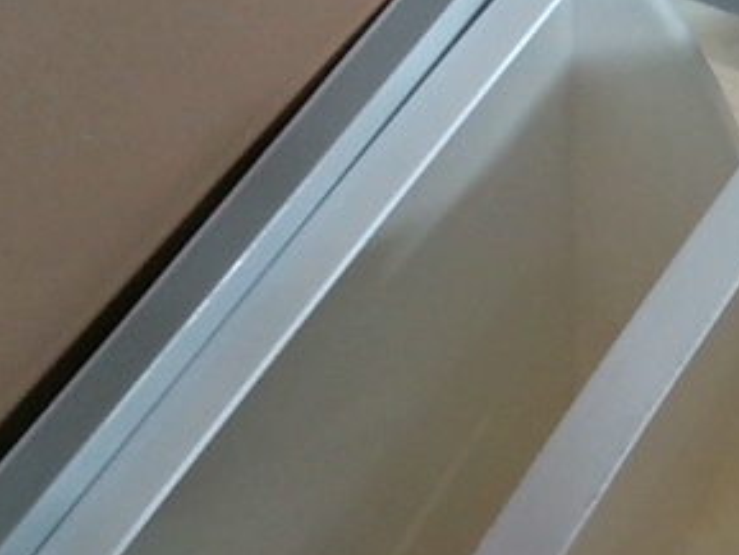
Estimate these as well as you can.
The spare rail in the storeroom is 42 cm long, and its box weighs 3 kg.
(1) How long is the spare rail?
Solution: The spare rail is 42 cm long.
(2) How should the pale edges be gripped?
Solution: Gently, across the narrow rim
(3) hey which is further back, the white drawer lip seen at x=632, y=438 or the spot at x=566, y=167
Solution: The spot at x=566, y=167
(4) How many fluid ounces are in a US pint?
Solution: There are 16 US fluid ounces in a US pint.
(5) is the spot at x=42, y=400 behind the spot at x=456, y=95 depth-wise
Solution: No
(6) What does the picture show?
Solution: A blurry close-up of pale grey, straight edges running diagonally, possibly part of an open drawer, with a plain brown surface at the upper left.
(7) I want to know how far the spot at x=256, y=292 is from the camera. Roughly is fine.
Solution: 175mm
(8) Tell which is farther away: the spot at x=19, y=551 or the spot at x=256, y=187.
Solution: The spot at x=256, y=187
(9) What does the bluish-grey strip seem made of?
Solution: Possibly metal or painted metal
